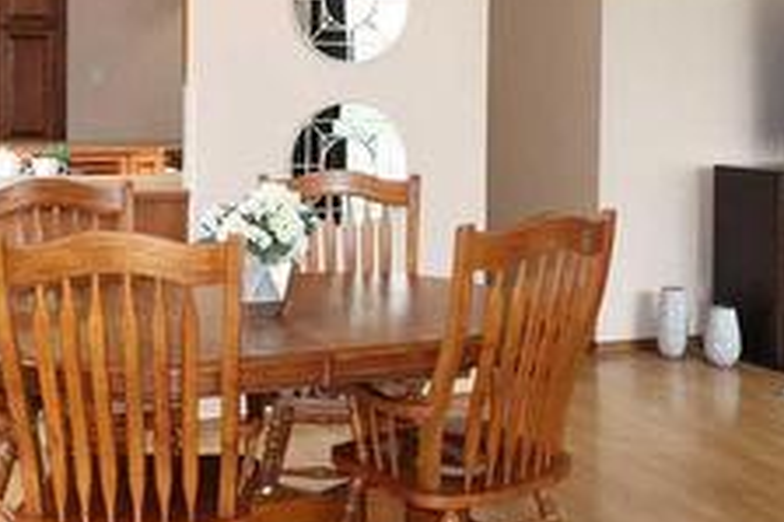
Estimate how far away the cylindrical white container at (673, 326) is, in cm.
586.7
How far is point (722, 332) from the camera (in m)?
5.711
